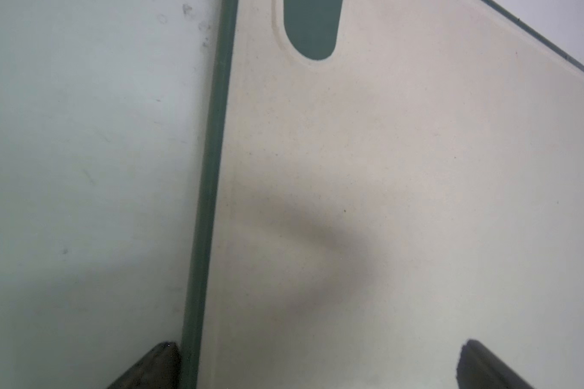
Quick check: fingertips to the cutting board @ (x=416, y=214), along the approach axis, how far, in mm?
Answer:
Around 61mm
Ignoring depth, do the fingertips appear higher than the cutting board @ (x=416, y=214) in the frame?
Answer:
No
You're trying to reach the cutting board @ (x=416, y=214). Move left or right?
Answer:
Right
